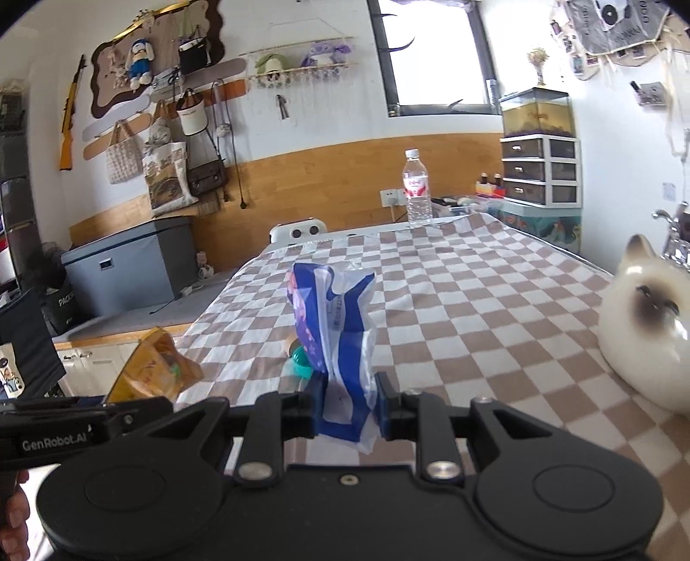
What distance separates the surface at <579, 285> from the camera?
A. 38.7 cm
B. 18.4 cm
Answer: A.
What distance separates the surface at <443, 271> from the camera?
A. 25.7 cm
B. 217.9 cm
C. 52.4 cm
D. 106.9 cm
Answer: C.
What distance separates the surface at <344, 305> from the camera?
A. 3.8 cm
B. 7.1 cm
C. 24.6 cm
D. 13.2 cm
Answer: D.
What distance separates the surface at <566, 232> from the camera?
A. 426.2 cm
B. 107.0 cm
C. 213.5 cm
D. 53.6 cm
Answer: B.
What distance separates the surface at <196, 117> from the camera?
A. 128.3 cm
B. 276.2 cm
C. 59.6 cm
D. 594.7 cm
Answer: A.
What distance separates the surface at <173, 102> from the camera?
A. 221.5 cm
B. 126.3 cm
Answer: B.
